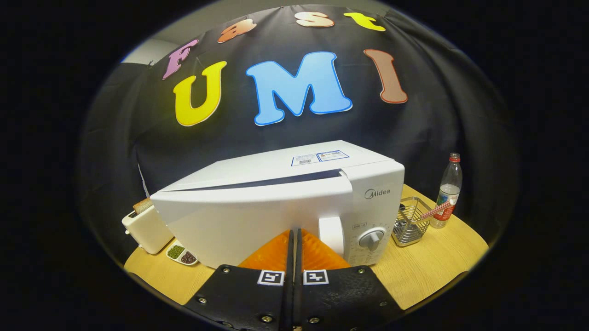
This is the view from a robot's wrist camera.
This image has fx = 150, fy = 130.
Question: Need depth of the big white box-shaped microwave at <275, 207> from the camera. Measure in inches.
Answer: ~5.4 inches

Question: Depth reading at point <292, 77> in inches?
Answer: ~16.9 inches

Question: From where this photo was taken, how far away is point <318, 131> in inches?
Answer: ~19.2 inches

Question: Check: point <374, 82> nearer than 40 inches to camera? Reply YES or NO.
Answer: YES

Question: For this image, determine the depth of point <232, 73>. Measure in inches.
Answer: ~16.9 inches

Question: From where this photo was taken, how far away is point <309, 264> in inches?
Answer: ~3.3 inches

